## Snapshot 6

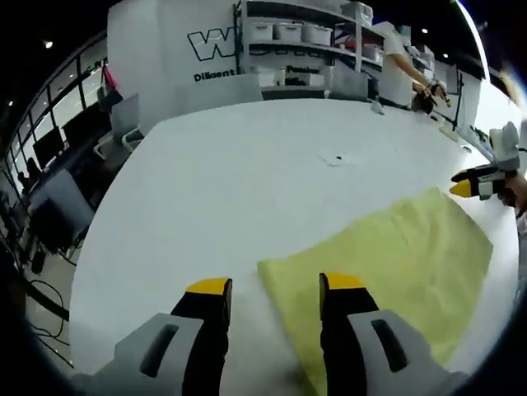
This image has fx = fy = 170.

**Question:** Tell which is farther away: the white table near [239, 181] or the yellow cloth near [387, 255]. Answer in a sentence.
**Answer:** The white table is the farther one.

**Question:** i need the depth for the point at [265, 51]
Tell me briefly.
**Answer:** Approximately 1.78 m.

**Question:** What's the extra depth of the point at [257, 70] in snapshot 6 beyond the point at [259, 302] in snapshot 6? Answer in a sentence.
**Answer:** The point at [257, 70] in snapshot 6 is farther by 1.49 m.

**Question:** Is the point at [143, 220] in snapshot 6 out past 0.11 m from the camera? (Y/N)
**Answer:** Y

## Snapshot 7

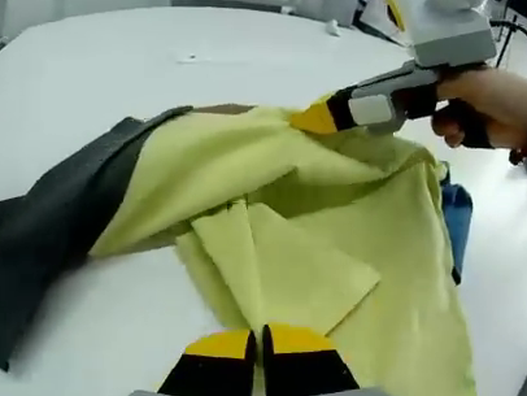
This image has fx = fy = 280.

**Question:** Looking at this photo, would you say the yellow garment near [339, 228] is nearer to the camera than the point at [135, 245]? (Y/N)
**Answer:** N

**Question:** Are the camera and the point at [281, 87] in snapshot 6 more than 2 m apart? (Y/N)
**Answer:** N

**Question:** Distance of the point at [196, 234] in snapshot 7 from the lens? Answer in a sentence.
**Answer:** It's about 0.17 m away.

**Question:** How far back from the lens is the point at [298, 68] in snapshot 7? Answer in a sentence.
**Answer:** It's about 0.44 m away.

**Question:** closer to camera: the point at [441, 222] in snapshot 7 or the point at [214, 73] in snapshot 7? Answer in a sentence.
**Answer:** I'd say the point at [441, 222] in snapshot 7.

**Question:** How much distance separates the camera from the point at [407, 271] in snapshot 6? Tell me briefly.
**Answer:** Roughly 0.13 m from the viewpoint.

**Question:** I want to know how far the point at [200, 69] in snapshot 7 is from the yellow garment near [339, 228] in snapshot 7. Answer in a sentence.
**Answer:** I get 0.30 m.

